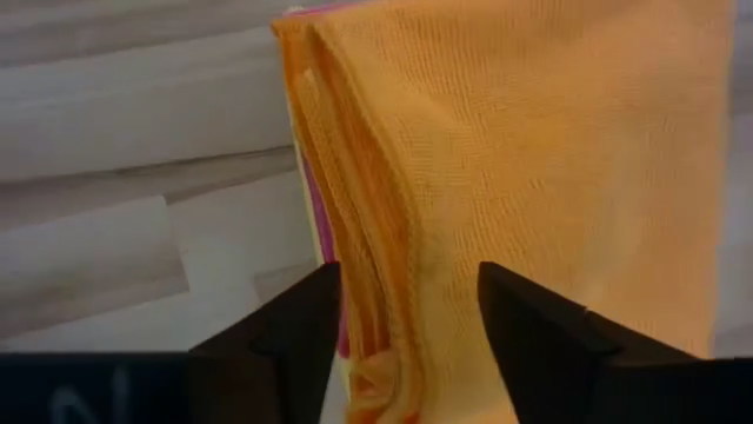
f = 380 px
How far from the tips of my gripper is the yellow towel @ 511,121? Report lengths in millimetres. Write numbers in words.
Answer: Eighty-four millimetres
